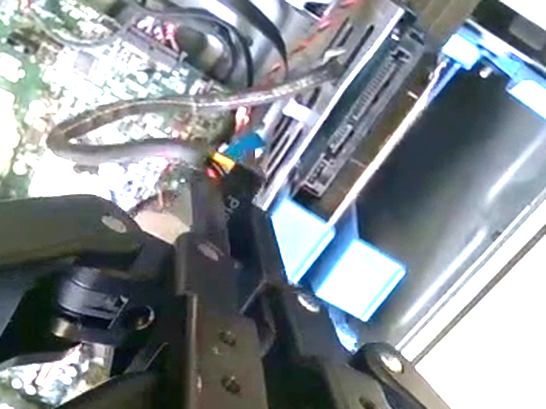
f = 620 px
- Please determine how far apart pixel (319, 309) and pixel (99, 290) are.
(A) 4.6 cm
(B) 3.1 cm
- A
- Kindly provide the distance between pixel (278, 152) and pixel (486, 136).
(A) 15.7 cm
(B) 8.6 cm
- B
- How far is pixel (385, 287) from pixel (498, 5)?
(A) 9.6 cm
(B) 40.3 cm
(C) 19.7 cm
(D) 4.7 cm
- A
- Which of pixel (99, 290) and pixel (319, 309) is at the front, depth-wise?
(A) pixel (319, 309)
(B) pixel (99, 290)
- B
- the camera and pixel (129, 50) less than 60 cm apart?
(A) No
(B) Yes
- B
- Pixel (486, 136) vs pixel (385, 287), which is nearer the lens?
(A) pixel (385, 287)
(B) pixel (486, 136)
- A
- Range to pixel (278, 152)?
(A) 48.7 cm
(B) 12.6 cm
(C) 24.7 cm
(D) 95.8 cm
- C
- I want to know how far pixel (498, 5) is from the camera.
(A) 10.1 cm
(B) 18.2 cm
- B
